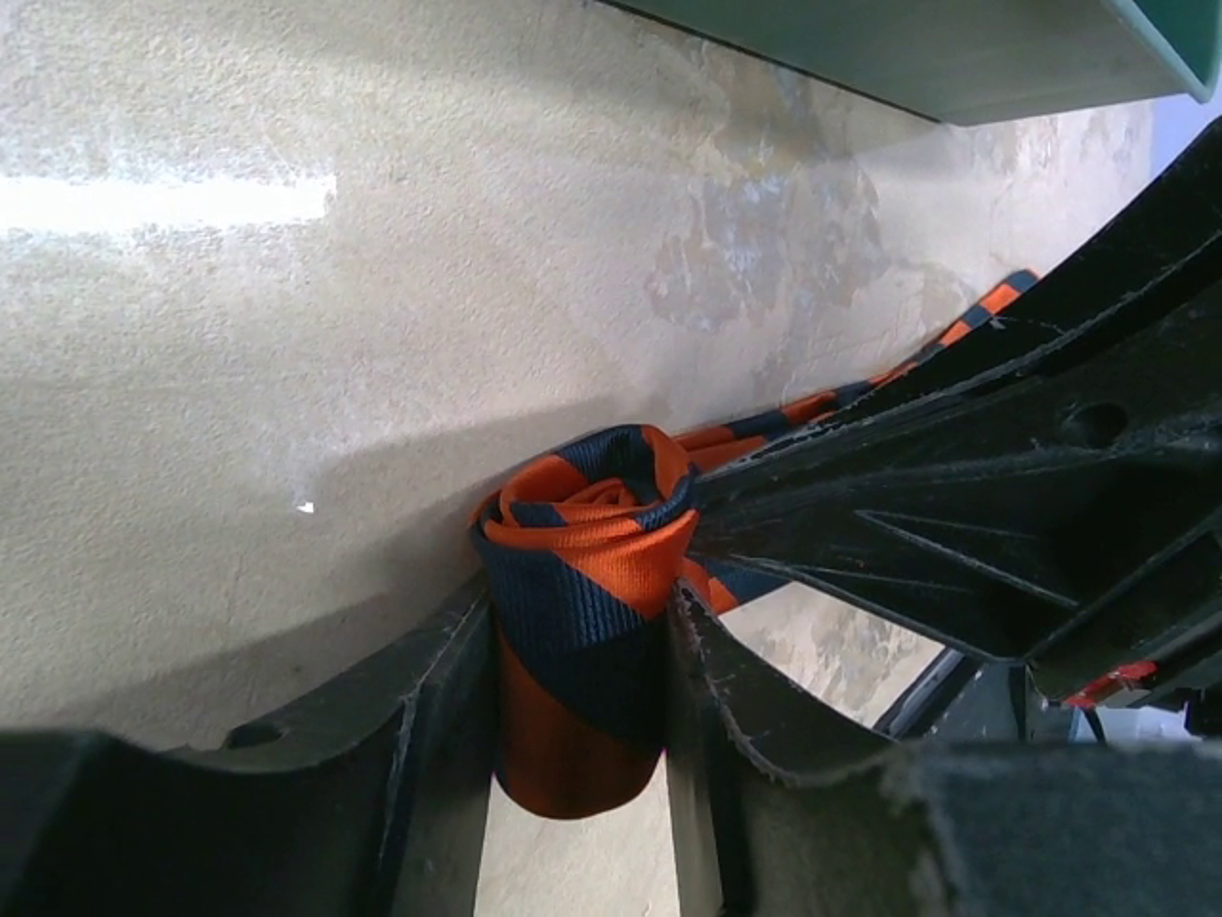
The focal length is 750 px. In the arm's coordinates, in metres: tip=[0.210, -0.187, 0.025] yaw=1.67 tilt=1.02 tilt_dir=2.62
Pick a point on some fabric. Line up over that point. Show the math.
Fabric: pixel (583, 539)
Going straight down, the gripper lands at: (518, 570)
Offset right in the image: about -0.020 m (measured in the arm's xy plane; from this camera angle, the point appears right of the landing spot)
Offset up in the image: about 0.015 m
Image right, in the arm's axes = (cos(yaw), sin(yaw)) = (cos(1.67), sin(1.67)) = (-0.099, 0.995)
Image up, in the arm's axes = (-sin(yaw), cos(yaw)) = (-0.995, -0.099)
Move = offset right * image right + offset up * image up = -0.020 * (-0.099, 0.995) + 0.015 * (-0.995, -0.099) = (-0.013, -0.021) m
Target = tip + move = (0.210, -0.187) + (-0.013, -0.021) = (0.197, -0.208) m
Distance to move = sqrt((-0.013)^2 + (-0.021)^2) = 0.025 m
Lined up before the move (within 0.02 m)? 0.025 >= 0.02, so no
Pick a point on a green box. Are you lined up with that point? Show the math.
Green box: pixel (961, 62)
Going straight down, the gripper lands at: (518, 570)
Offset right in the image: about 0.121 m
Offset up in the image: about 0.134 m
Image right, in the arm's axes = (cos(yaw), sin(yaw)) = (cos(1.67), sin(1.67)) = (-0.099, 0.995)
Image up, in the arm's axes = (-sin(yaw), cos(yaw)) = (-0.995, -0.099)
Move = offset right * image right + offset up * image up = 0.121 * (-0.099, 0.995) + 0.134 * (-0.995, -0.099) = (-0.145, 0.107) m
Target = tip + move = (0.210, -0.187) + (-0.145, 0.107) = (0.065, -0.080) m
Distance to move = sqrt((-0.145)^2 + 0.107^2) = 0.180 m
Lined up (within 0.02 m)? 0.180 >= 0.02, so no
